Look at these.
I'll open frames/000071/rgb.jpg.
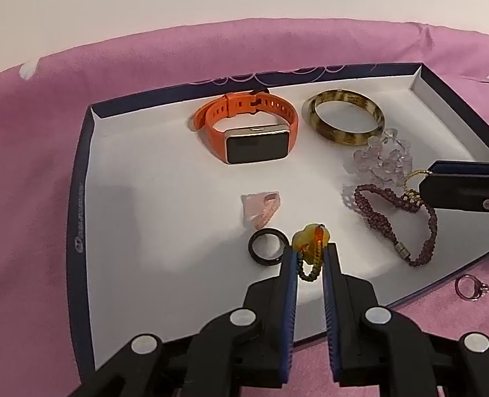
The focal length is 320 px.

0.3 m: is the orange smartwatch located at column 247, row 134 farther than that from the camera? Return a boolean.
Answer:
False
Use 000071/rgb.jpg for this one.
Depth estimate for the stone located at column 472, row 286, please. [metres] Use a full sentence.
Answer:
The range from the camera to the stone located at column 472, row 286 is 0.152 m.
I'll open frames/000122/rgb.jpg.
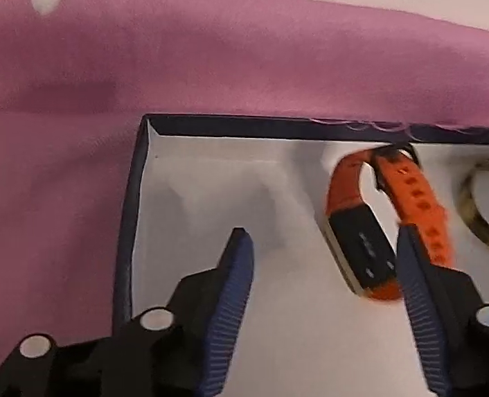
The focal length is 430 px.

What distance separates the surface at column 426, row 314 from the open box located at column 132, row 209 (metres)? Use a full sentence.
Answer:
From the surface at column 426, row 314 to the open box located at column 132, row 209 it is 0.121 m.
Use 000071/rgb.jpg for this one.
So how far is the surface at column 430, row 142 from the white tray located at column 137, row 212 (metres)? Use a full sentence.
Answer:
The vector from the surface at column 430, row 142 to the white tray located at column 137, row 212 has a length of 0.226 m.
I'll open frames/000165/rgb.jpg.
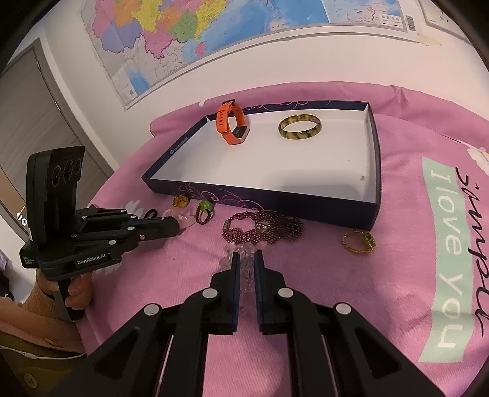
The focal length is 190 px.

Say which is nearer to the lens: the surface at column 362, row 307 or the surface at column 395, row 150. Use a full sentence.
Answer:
For the surface at column 362, row 307 versus the surface at column 395, row 150, closer to the camera is the surface at column 362, row 307.
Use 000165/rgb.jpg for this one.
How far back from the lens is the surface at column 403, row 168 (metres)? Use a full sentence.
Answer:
The estimated depth of the surface at column 403, row 168 from the camera is 0.140 m.
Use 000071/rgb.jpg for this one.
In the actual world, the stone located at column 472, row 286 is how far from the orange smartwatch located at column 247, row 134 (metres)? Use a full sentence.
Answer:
distance from the stone located at column 472, row 286 to the orange smartwatch located at column 247, row 134 is roughly 0.169 m
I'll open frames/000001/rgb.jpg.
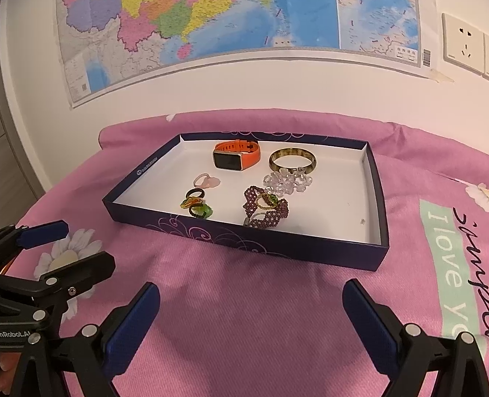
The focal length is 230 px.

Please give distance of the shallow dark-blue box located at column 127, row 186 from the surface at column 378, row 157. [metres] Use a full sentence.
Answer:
distance from the shallow dark-blue box located at column 127, row 186 to the surface at column 378, row 157 is roughly 0.348 m
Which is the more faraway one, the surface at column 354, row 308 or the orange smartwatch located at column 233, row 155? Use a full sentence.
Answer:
Looking at the surface at column 354, row 308 and the orange smartwatch located at column 233, row 155, the one further back is the orange smartwatch located at column 233, row 155.
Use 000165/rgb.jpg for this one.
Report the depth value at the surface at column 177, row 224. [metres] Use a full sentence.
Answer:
The surface at column 177, row 224 appears at a camera distance of 0.180 m.
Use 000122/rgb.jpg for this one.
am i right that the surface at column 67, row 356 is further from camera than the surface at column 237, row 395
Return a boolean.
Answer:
False
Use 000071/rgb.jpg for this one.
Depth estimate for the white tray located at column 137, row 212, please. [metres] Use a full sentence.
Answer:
The z-distance from the camera to the white tray located at column 137, row 212 is 0.189 m.
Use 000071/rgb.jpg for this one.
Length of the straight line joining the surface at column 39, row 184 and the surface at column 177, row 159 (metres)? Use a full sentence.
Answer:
distance from the surface at column 39, row 184 to the surface at column 177, row 159 is roughly 0.113 m
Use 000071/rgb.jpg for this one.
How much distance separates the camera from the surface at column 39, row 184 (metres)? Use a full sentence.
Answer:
The estimated depth of the surface at column 39, row 184 from the camera is 0.208 m.
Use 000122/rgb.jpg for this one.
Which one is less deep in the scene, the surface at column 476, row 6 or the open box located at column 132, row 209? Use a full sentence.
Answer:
In the comparison between the surface at column 476, row 6 and the open box located at column 132, row 209, the closer to the camera is the open box located at column 132, row 209.
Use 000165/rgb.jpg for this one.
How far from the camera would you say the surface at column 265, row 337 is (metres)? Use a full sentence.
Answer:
The estimated depth of the surface at column 265, row 337 from the camera is 0.101 m.
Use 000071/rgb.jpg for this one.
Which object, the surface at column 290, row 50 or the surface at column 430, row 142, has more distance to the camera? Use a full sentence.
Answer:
As for the surface at column 290, row 50 and the surface at column 430, row 142, the farther away is the surface at column 290, row 50.
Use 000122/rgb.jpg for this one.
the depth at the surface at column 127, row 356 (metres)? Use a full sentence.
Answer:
The camera depth at the surface at column 127, row 356 is 0.076 m.
